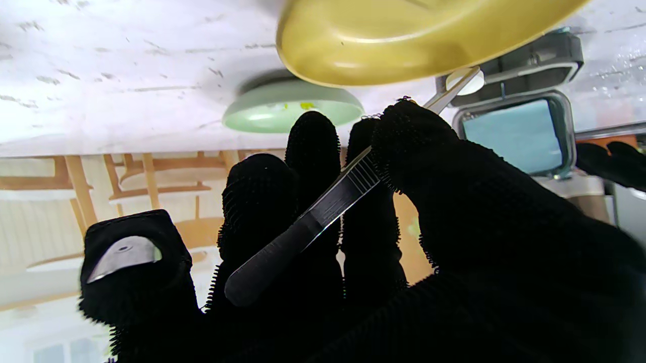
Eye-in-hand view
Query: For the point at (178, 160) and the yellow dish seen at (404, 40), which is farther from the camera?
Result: Between the yellow dish seen at (404, 40) and the point at (178, 160), the one that lies farther from the camera is the point at (178, 160).
